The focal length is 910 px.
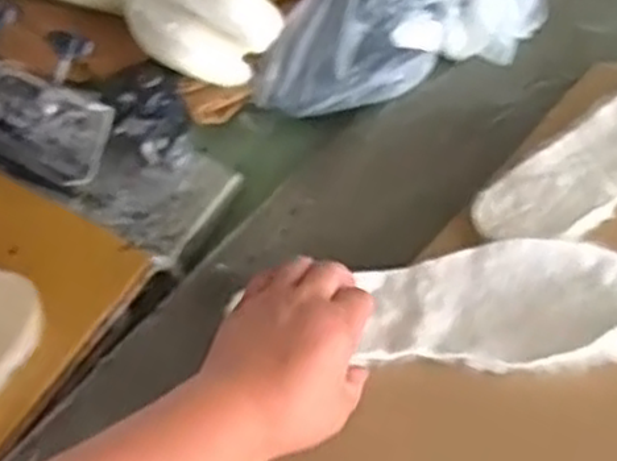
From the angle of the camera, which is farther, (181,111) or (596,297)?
(181,111)

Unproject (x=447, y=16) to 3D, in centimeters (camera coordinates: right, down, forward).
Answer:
(11.1, -17.2, 72.1)

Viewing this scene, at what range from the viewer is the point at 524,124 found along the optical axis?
0.718m

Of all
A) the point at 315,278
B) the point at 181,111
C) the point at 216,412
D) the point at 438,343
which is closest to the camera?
the point at 216,412

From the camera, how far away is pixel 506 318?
0.598 metres

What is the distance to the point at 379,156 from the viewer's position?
2.390 feet

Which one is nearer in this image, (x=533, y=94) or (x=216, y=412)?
(x=216, y=412)

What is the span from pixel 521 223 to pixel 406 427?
0.166 metres

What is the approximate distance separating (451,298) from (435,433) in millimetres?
89

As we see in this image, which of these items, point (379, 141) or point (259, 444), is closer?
point (259, 444)

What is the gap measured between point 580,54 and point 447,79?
4.45 inches

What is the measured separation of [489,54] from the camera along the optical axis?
745mm

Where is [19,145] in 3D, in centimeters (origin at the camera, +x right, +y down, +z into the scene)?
(-22.9, -6.7, 70.6)

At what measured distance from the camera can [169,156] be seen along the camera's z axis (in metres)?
0.727

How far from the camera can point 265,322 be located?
1.684 ft

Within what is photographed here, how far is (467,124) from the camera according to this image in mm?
728

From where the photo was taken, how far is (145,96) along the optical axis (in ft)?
2.117

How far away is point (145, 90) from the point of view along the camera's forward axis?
0.646 metres

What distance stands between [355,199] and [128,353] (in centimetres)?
20.8

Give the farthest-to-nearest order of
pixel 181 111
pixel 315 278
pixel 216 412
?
1. pixel 181 111
2. pixel 315 278
3. pixel 216 412

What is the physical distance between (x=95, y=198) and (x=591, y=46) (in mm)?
433

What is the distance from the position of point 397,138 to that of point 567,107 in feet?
0.444

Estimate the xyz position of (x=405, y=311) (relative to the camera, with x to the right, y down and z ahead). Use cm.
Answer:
(6.4, 5.3, 61.6)
